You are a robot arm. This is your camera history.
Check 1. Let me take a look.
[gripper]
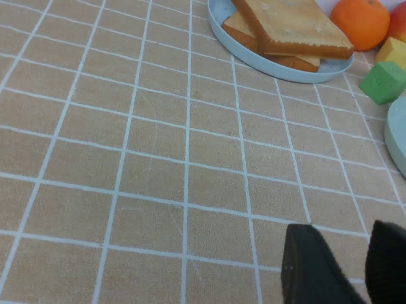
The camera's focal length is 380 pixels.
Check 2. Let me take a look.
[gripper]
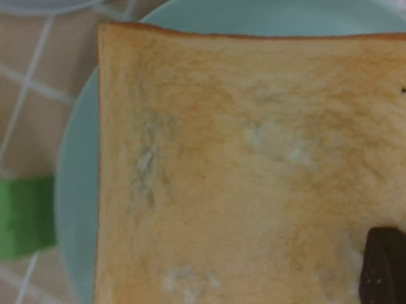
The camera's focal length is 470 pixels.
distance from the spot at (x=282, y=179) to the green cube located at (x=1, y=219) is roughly 0.137 m
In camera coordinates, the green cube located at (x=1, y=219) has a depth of 0.214 m.
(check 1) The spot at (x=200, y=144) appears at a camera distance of 0.304 m.
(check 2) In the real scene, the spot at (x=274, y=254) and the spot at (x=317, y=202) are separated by 0.021 m, point to point.
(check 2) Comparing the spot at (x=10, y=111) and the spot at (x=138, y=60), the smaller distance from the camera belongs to the spot at (x=138, y=60).
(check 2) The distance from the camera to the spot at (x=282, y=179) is 0.139 m.
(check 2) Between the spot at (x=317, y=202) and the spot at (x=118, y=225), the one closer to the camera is the spot at (x=317, y=202).
